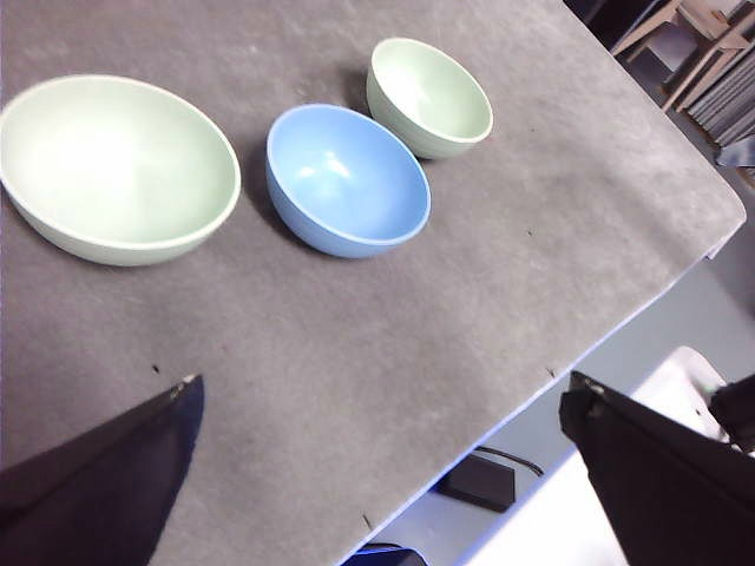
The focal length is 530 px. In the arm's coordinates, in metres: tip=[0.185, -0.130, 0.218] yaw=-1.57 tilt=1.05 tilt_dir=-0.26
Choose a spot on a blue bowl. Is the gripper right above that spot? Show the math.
Blue bowl: at (348, 179)
Where the gripper would land: (224, 551)
Offset right in the image ≈ 0.054 m
Offset up in the image ≈ 0.303 m
Image right, in the arm's axes = (cos(yaw), sin(yaw)) = (cos(-1.57), sin(-1.57)) = (0.001, -1.000)
Image up, in the arm's axes = (-sin(yaw), cos(yaw)) = (1.000, 0.001)
Move = offset right × image right + offset up × image up = 0.054 × (0.001, -1.000) + 0.303 × (1.000, 0.001) = (0.303, -0.054) m
Goal = tip + move = (0.185, -0.130) + (0.303, -0.054) = (0.488, -0.184) m
Length of the move = √(0.303² + (-0.054)²) = 0.308 m
Lined up (within 0.02 m)? 0.308 ≥ 0.02, so no
